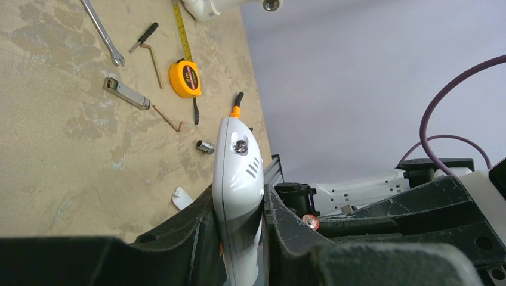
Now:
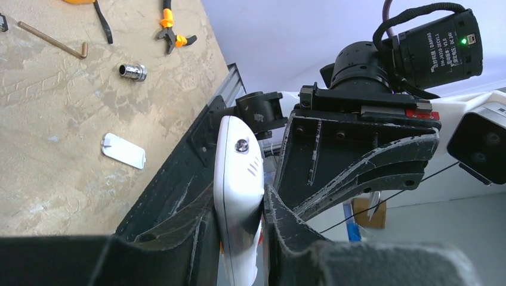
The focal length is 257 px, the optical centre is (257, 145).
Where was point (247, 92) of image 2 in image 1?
[285, 180]
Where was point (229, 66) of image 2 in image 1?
[273, 156]
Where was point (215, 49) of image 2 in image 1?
[264, 140]
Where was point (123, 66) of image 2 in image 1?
[200, 141]
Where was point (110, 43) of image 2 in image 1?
[196, 124]
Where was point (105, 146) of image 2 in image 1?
[175, 196]
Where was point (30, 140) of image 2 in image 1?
[135, 179]
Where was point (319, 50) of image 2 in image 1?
[354, 154]
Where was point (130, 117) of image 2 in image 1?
[195, 179]
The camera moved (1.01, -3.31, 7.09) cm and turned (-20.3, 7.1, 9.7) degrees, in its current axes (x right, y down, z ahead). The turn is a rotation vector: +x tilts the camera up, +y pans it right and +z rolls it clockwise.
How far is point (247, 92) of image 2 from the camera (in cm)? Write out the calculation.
Same point in image 1: (285, 180)
Lens distortion: small
Without the rotation = (285, 180) rotated by (20.3, -7.1, -9.7) degrees = (251, 86)
Disparity in y = 86 - 92 = -6 px, too small to triangulate
Depth by eye ≈ 81.0 cm
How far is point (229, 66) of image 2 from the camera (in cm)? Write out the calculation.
Same point in image 1: (273, 156)
Lens distortion: small
Without the rotation = (273, 156) rotated by (20.3, -7.1, -9.7) degrees = (235, 62)
Disparity in x = 235 - 229 = 6 px, too small to triangulate
Depth by eye ≈ 76.2 cm
